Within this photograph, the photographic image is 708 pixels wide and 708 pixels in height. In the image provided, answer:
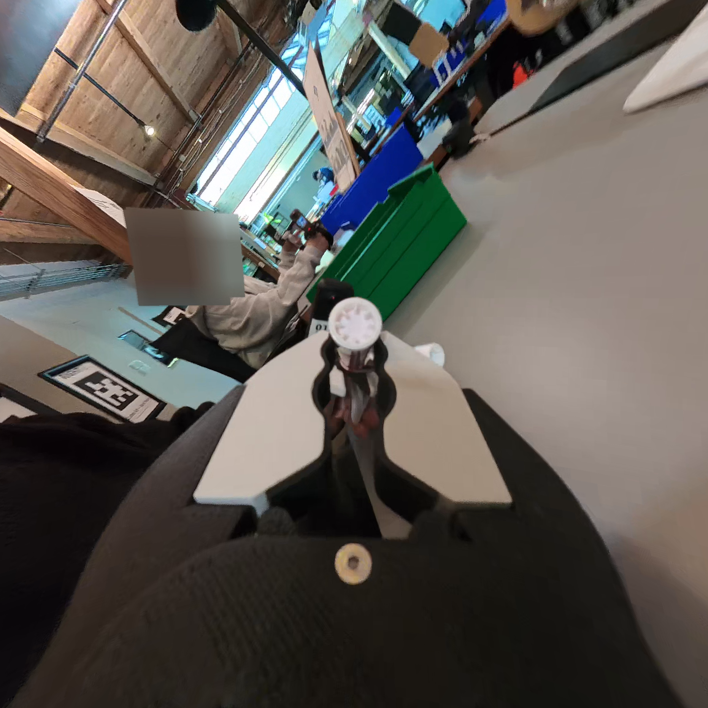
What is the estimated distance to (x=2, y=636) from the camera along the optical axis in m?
0.190

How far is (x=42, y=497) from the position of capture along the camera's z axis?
273 mm

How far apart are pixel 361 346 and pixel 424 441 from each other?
43mm

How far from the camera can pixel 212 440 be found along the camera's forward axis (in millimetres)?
77

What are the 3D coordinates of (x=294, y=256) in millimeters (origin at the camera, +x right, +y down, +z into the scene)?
(-244, -404, 1263)

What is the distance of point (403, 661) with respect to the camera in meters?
0.041

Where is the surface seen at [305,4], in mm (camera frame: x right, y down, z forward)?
(-738, -5324, 4629)

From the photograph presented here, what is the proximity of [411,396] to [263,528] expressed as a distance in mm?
53

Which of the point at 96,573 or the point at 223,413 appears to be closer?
the point at 96,573

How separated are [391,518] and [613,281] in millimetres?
249

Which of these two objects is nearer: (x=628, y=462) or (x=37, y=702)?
(x=37, y=702)

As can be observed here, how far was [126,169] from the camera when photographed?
424.9 cm

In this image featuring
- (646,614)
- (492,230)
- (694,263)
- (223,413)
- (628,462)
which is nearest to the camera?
(223,413)

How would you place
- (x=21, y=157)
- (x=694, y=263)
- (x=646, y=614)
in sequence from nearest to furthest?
(x=646, y=614) < (x=694, y=263) < (x=21, y=157)

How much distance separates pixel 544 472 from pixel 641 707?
0.122 ft

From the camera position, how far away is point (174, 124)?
496.9 centimetres

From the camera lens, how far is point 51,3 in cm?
154.1

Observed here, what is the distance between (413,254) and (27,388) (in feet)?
14.990

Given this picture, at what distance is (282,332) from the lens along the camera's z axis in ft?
4.085

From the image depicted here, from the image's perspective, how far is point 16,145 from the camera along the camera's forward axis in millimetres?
1565

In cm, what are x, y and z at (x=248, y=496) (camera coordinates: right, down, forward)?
(-2.2, 3.0, 6.5)

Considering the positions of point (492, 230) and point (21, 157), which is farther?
point (21, 157)

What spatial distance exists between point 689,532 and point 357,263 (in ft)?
1.341
